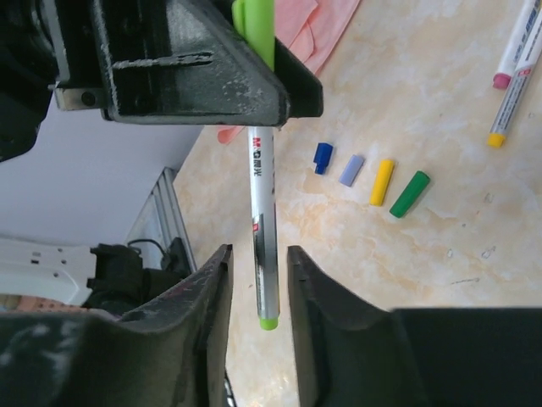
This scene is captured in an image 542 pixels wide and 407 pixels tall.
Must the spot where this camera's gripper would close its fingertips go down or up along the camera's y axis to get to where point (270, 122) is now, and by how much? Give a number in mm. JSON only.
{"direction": "up", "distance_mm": 49}

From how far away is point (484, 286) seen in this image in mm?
222

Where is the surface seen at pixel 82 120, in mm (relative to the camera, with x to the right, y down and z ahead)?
(-352, -159, 614)

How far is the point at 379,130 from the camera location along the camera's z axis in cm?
32.0

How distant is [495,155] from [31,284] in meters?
0.485

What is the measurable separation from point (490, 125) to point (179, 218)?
20.09 inches

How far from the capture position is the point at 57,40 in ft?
0.439

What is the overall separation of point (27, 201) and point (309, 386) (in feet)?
2.563

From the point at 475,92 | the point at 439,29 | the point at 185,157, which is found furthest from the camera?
the point at 185,157

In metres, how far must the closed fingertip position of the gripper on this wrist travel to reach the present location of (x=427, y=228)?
0.171

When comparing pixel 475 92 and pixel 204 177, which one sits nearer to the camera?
pixel 475 92

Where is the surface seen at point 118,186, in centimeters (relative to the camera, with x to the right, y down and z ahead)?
(-33.7, -4.4, 72.8)

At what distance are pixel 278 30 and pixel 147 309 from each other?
0.516 metres

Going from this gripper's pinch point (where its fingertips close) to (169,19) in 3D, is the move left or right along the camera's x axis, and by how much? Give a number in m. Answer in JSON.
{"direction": "left", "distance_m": 0.036}

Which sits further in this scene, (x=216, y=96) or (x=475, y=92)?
(x=475, y=92)

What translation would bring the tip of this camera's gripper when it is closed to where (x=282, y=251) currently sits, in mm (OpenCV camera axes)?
(17, 32, 237)

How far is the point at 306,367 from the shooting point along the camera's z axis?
81 mm

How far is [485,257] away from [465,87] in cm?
13.7

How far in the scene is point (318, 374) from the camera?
0.065 m

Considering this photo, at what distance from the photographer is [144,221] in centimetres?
75.3

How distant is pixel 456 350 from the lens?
3.2 centimetres

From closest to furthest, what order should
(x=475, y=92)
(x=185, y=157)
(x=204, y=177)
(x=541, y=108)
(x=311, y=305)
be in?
(x=311, y=305), (x=541, y=108), (x=475, y=92), (x=204, y=177), (x=185, y=157)

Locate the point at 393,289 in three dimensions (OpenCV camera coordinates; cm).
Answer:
(10.1, 6.8, 27.2)

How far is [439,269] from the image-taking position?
0.247 meters

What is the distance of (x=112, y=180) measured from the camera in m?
0.713

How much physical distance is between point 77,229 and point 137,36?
74.1cm

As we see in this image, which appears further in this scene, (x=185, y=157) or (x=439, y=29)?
(x=185, y=157)
